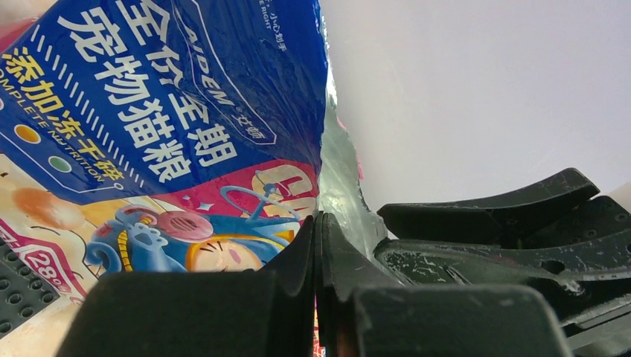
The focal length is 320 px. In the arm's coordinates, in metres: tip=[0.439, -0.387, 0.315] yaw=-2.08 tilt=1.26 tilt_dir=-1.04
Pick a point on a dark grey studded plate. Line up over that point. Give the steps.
Dark grey studded plate: pixel (27, 294)
Going straight down, the gripper lands at: (222, 217)
Offset right in the picture ≈ -0.020 m
Offset up in the picture ≈ -0.071 m
Picture right, in the arm's axes = (cos(yaw), sin(yaw)) = (cos(-2.08), sin(-2.08)) = (-0.487, -0.873)
Picture up, in the arm's axes = (-sin(yaw), cos(yaw)) = (0.873, -0.487)
Move = offset right × picture right + offset up × picture up = -0.020 × (-0.487, -0.873) + (-0.071) × (0.873, -0.487) = (-0.052, 0.052) m
New position = tip + move = (0.439, -0.387) + (-0.052, 0.052) = (0.387, -0.335) m
Length of the move = √((-0.052)² + 0.052²) = 0.074 m
Lined up before moving (within 0.02 m)? 0.074 ≥ 0.02, so no
